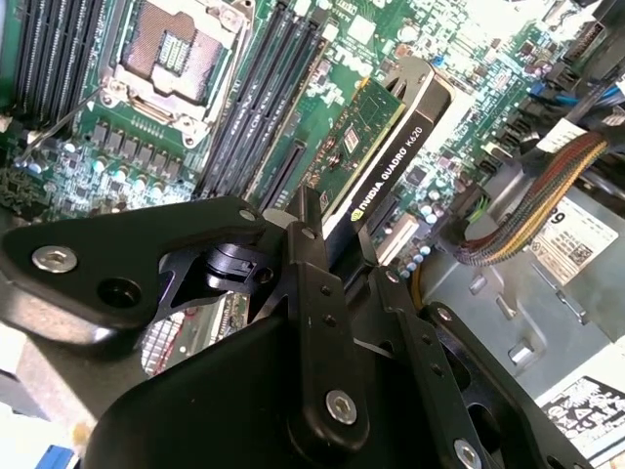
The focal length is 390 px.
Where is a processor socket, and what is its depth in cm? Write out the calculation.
Pixel: (181, 49)
Opposite edges: (121, 35), (231, 79)
Apparent size = √((231 − 121)² + (79 − 35)²) = 118 px
True size ≈ 6.8 cm
Distance = focal length × true size ÷ apparent size = 390 × 6.8 ÷ 118 = 22.5 cm
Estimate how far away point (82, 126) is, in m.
0.26
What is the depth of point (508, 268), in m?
0.25
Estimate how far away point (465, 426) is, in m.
0.07
